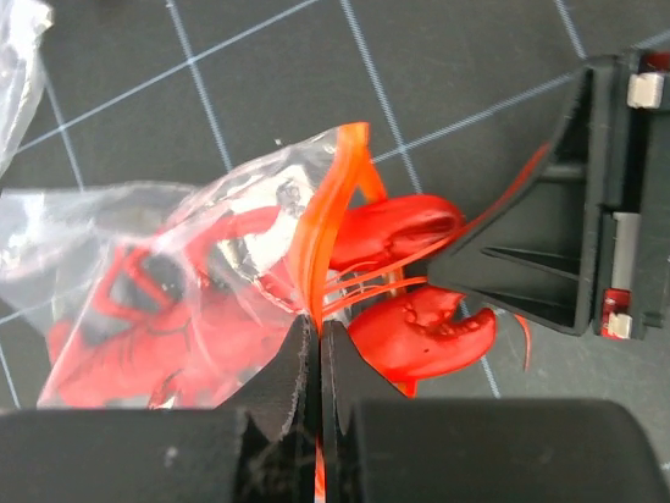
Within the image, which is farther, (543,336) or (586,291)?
(543,336)

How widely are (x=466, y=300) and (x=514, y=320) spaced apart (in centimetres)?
2.9

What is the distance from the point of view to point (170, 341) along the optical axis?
0.281 m

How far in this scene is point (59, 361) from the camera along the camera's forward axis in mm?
320

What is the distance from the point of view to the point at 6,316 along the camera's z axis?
332 mm

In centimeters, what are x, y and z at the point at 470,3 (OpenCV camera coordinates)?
(7.8, -14.2, 27.9)

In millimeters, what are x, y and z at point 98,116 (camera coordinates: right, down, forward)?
(-160, -91, 323)

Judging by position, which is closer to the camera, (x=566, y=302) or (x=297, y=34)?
(x=566, y=302)

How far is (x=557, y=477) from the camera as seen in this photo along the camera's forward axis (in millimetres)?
31

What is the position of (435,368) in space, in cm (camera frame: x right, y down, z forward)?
(4.9, 5.8, 23.5)

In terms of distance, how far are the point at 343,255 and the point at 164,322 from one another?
0.123 meters

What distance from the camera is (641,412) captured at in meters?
0.254

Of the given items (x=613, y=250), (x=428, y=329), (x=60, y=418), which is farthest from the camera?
(x=428, y=329)

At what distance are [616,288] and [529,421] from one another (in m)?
0.160

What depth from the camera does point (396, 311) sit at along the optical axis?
0.239 metres

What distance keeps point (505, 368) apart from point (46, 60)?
0.362 m

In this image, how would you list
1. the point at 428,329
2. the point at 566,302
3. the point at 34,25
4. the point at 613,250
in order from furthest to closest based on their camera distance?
the point at 34,25
the point at 428,329
the point at 566,302
the point at 613,250

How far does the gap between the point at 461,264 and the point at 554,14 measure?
0.521 ft

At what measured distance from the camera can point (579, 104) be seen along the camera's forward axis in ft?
0.534

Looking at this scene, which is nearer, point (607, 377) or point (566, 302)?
point (566, 302)

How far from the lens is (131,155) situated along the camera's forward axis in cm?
31.8

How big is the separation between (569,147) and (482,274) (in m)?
0.067

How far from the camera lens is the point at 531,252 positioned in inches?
7.85
